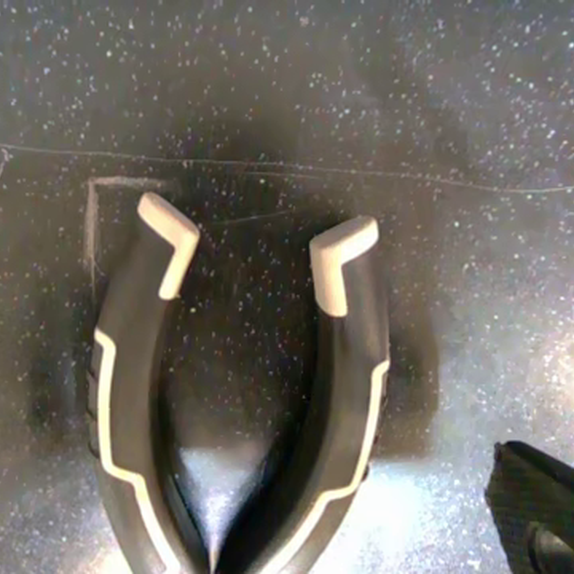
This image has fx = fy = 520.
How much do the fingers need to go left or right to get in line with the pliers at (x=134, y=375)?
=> Should be 0.7 inches left.
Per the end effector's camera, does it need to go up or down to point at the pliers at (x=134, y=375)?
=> Shift up, then it points at the pliers at (x=134, y=375).
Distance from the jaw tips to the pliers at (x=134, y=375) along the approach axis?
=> Something like 0.2 inches.
